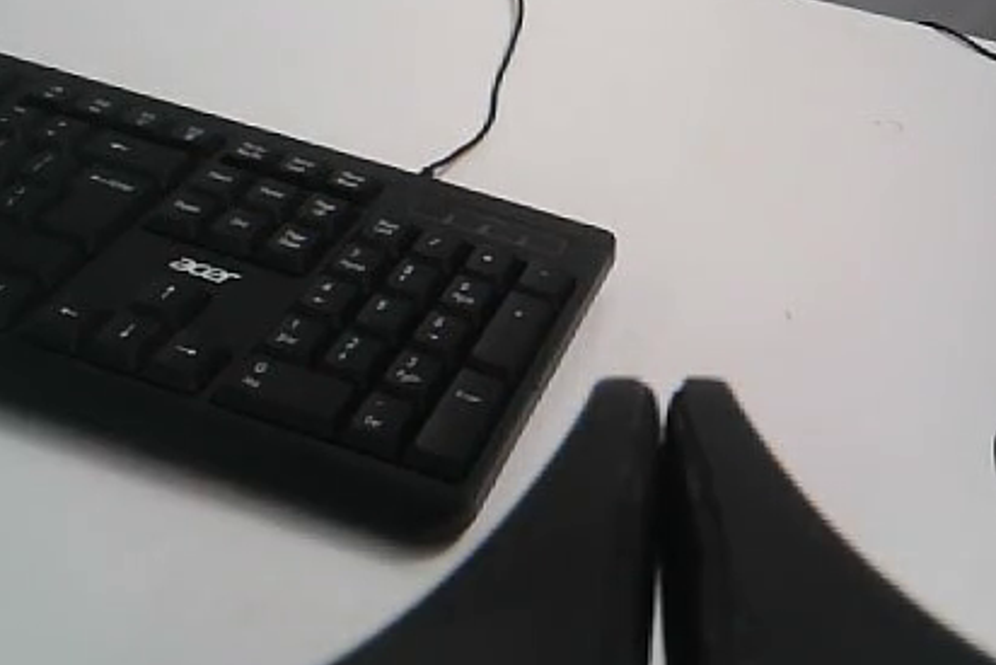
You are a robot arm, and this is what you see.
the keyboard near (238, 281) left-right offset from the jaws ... Left: 0.126 m
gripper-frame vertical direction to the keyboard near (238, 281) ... Down
